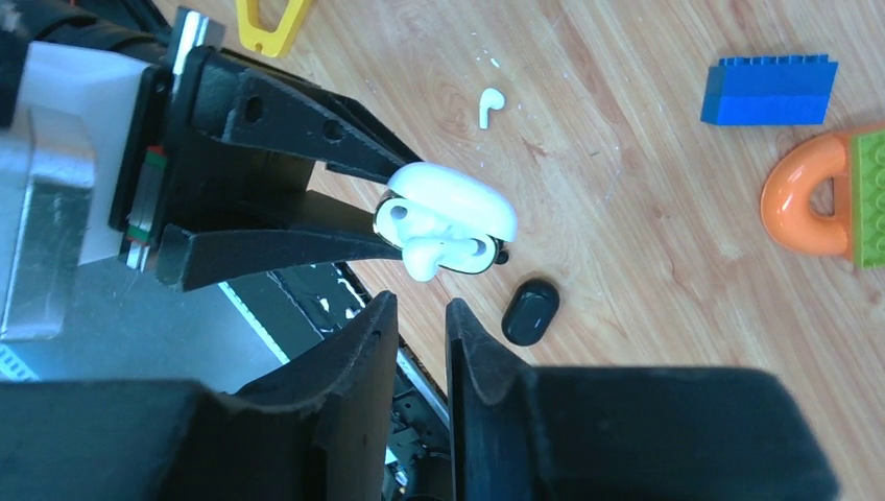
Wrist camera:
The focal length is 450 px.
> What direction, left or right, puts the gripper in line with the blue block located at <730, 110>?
right
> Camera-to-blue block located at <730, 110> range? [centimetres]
29.8
